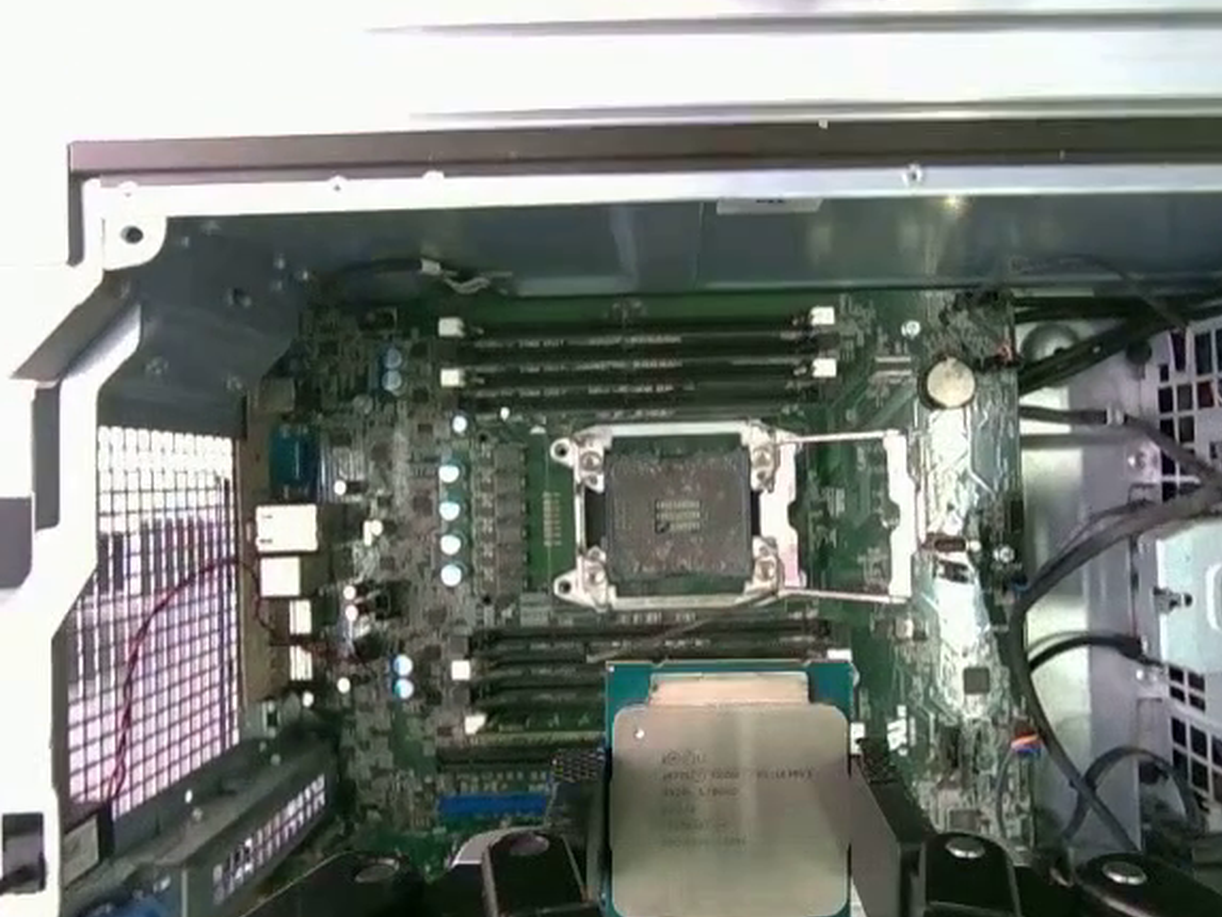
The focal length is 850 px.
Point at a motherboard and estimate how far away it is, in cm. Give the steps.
Pixel: (585, 485)
Opposite edges: (325, 589), (1015, 540)
Size in the image = sqrt((1015 - 325)**2 + (589 - 540)**2) = 692 px
True size ~ 28.4 cm
Depth = focal length * true size / size in the image = 850 * 28.4 / 692 = 34.9 cm
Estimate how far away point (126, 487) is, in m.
0.248
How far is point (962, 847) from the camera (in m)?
0.111
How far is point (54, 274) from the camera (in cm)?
20.1
